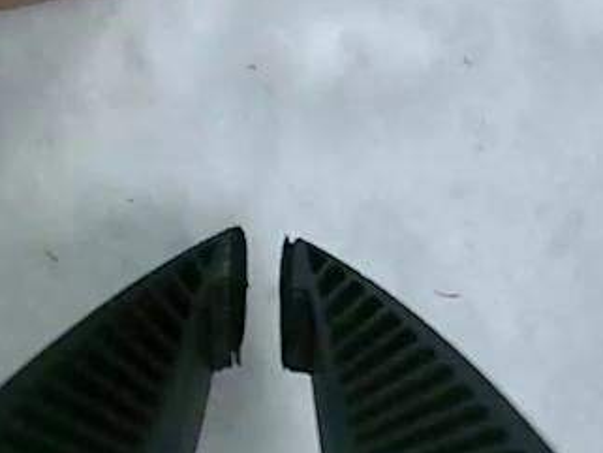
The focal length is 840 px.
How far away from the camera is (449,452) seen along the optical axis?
95 millimetres

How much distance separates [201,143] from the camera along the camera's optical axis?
18.7 centimetres

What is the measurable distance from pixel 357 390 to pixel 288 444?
85 millimetres

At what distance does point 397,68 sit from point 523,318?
0.062 m

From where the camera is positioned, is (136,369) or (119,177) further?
(119,177)

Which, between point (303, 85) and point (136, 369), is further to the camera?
point (303, 85)

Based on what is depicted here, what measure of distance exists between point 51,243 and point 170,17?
0.057 metres

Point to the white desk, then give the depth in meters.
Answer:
[526, 190], 0.190 meters

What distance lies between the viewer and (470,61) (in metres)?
0.191

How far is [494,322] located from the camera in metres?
0.188

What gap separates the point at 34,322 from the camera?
18.5 centimetres

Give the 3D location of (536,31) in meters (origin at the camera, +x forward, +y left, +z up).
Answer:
(0.192, -0.054, 0.045)

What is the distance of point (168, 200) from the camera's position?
0.187m

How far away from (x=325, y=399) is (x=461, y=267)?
8.8 centimetres

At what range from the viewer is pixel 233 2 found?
191 millimetres

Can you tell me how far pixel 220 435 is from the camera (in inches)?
7.33

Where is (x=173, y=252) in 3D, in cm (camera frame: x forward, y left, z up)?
(18.5, 2.8, -0.6)
